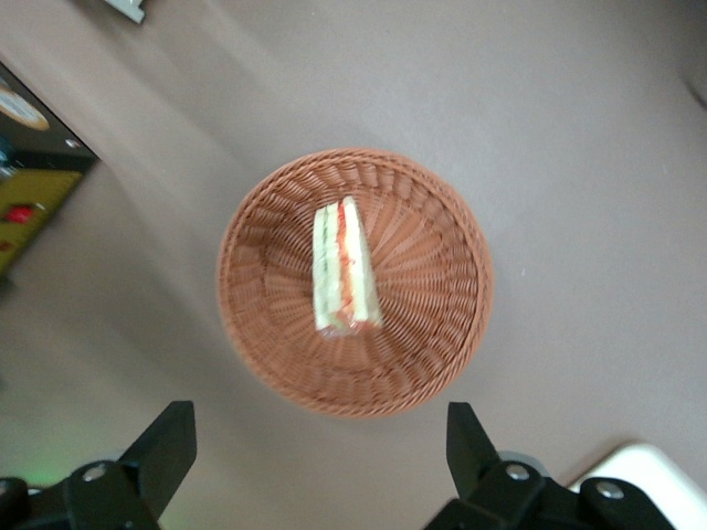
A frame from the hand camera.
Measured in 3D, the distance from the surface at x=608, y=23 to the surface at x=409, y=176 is 26.0 centimeters.
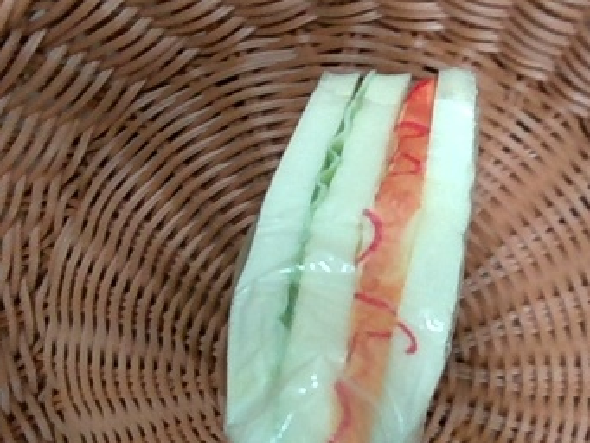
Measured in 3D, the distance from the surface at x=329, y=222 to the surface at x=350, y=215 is 0.5 centimeters.
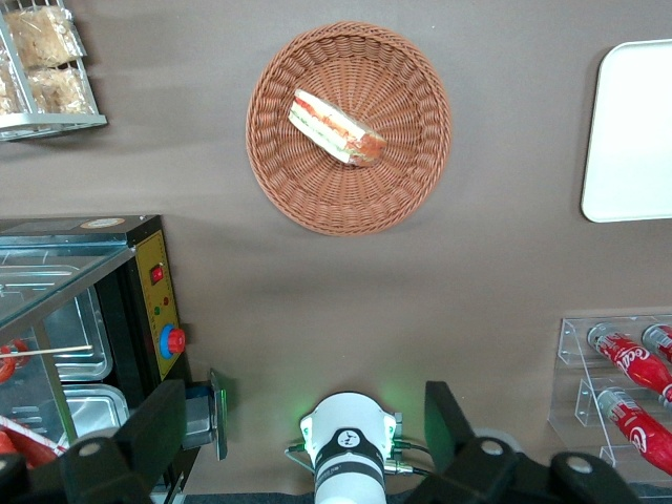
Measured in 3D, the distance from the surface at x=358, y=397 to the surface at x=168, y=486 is 36.5 centimeters.
